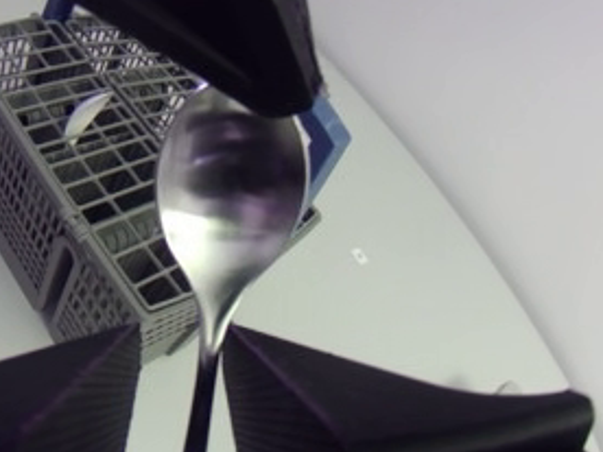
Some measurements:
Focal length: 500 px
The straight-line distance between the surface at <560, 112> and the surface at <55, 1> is 0.608 m.
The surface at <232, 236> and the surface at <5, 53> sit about 0.257 m from each other.
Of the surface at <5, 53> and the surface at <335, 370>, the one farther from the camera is the surface at <5, 53>.
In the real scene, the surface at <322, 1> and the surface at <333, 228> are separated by 0.462 m, point to point.
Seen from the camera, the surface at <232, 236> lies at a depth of 0.097 m.
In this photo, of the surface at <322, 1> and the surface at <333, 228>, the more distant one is the surface at <322, 1>.
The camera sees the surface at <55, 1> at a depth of 0.280 m.
